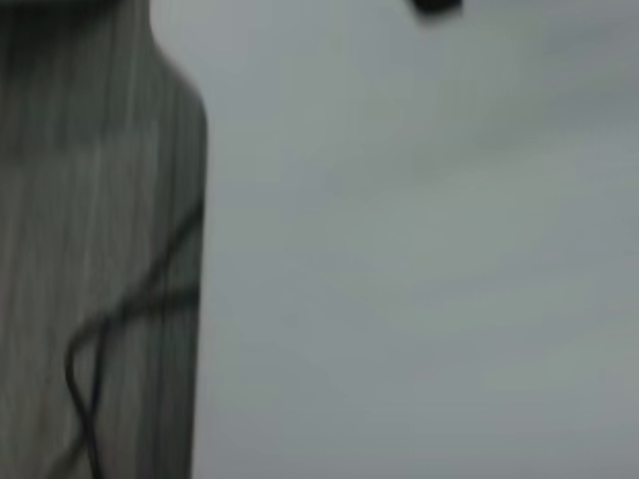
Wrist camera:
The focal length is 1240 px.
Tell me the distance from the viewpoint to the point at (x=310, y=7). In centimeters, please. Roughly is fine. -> That's 40 centimetres.
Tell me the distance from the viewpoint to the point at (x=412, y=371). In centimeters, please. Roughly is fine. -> That's 31 centimetres.
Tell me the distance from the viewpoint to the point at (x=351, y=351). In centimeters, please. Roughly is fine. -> That's 32 centimetres.
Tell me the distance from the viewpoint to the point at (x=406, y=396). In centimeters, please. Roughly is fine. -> That's 31 centimetres.
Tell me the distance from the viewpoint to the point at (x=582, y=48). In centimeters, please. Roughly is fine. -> That's 35 centimetres.
